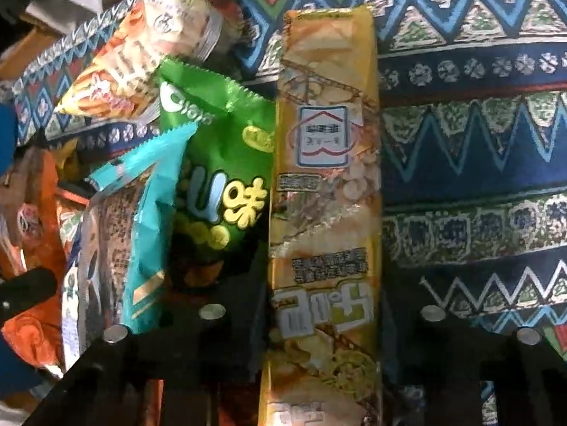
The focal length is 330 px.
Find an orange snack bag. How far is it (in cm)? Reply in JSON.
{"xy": [321, 387], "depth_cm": 8.1}
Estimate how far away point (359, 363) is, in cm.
8.4
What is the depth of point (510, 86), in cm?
13.6
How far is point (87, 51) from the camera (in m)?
0.194
